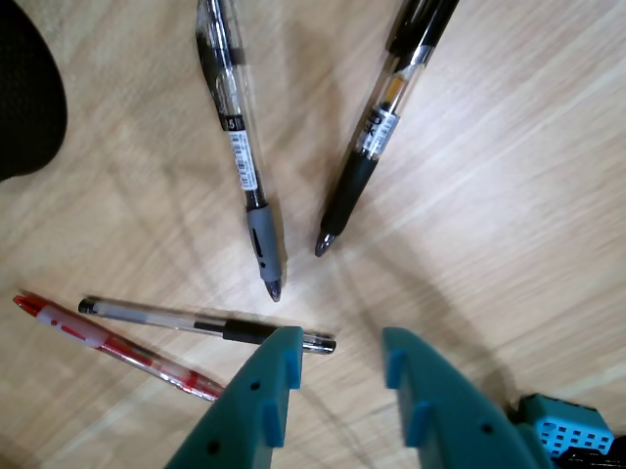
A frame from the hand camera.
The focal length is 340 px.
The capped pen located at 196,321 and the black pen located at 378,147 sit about 11.2 centimeters from each other.
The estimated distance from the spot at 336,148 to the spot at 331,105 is 1.4 centimeters.
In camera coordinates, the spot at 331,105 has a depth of 11.1 centimeters.
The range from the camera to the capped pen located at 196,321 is 16.3 centimeters.
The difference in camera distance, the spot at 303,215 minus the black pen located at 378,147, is 2.2 centimeters.
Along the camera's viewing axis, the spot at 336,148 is 11.7 centimeters out.
